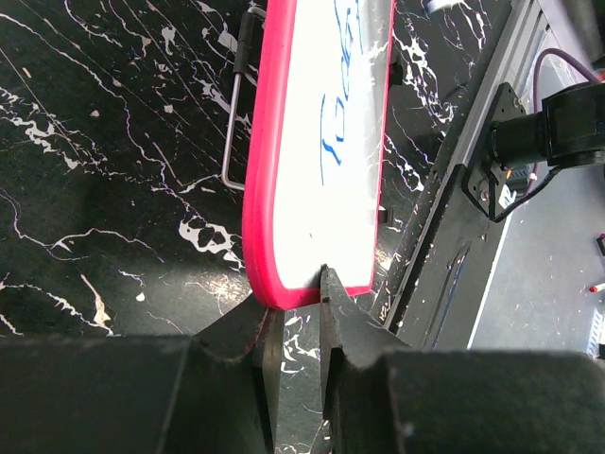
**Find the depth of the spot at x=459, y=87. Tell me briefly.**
Close to 47.7 centimetres.

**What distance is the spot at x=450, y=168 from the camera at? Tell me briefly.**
Somewhere near 46.6 centimetres.

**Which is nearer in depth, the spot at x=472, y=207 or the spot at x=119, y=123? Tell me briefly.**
Looks like the spot at x=119, y=123.

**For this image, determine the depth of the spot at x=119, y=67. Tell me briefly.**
It's 25.1 centimetres away.

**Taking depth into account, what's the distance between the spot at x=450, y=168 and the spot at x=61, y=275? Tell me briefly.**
They're about 42.6 centimetres apart.

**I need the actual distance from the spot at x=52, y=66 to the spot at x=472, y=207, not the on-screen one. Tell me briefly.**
Best guess: 45.2 centimetres.

